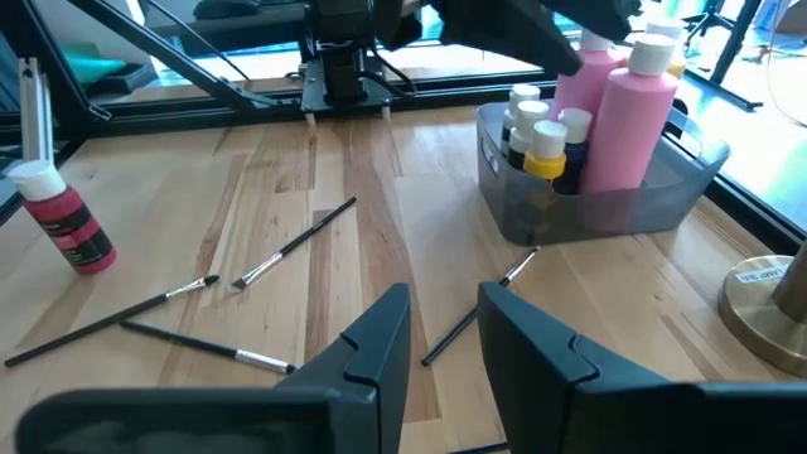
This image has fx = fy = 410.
Input: If the wrist turned the camera toward the grey tray at (593, 202), would it be turning right or left?
A: left B: right
Output: B: right
Input: Suppose the image is mirrored across its vertical midline. Is the small red bottle at (66, 217) then left or right of centre?
A: right B: left
Output: A: right
